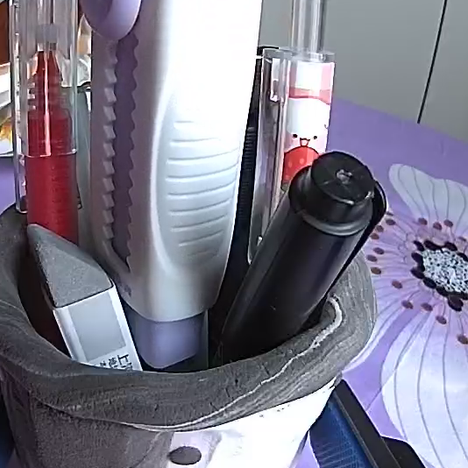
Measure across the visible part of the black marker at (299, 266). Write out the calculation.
Actual size ≈ 1.1 cm
Endpoints: (261, 240), (331, 288)
Apparent size = √((331 - 261)² + (288 - 240)²) = 85 px
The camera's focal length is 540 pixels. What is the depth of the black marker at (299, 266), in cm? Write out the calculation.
Depth = focal length · actual size / apparent size = 540 · 1.1 / 85 = 7.0 cm
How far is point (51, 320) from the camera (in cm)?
8.9
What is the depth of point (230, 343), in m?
0.085
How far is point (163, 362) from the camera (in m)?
0.091
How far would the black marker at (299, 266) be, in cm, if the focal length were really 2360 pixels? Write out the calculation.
Depth = focal length · actual size / apparent size = 2360 · 1.1 / 85 = 30.5 cm
